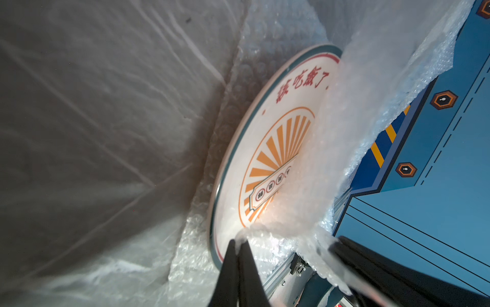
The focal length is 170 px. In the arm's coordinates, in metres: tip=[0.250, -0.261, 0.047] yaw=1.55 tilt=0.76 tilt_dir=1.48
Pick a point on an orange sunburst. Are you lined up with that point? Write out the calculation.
Orange sunburst: at (267, 159)
Going straight down, the gripper lands at: (207, 214)
Error right in the picture ≈ 0.053 m
Error up in the picture ≈ 0.021 m
Picture right, in the arm's axes = (cos(yaw), sin(yaw)) = (cos(1.55), sin(1.55)) = (0.021, 1.000)
Picture up, in the arm's axes = (-sin(yaw), cos(yaw)) = (-1.000, 0.021)
Move = error right · picture right + error up · picture up = 0.053 · (0.021, 1.000) + 0.021 · (-1.000, 0.021) = (-0.020, 0.053) m
New position = tip + move = (0.250, -0.261) + (-0.020, 0.053) = (0.230, -0.208) m
Length of the move = √((-0.020)² + 0.053²) = 0.057 m
Lined up (within 0.02 m)? 0.057 ≥ 0.02, so no
